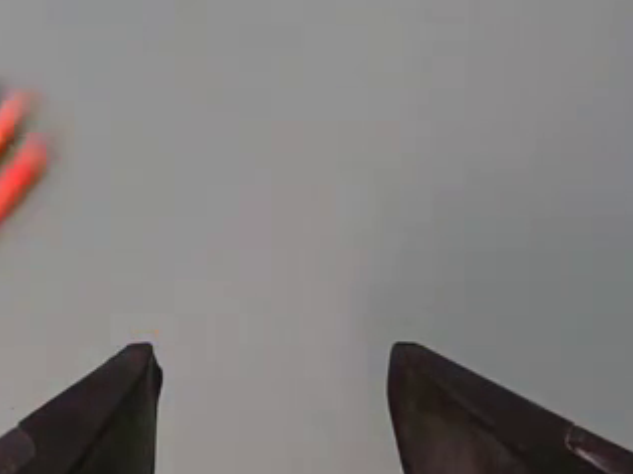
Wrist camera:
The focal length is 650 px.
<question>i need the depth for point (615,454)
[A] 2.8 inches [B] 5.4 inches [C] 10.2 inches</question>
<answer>[A]</answer>
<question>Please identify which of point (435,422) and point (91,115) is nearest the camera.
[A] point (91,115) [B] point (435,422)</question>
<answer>[B]</answer>
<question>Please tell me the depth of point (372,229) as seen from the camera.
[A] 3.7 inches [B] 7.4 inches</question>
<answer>[B]</answer>
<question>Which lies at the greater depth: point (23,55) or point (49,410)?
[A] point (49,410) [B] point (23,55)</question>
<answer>[B]</answer>
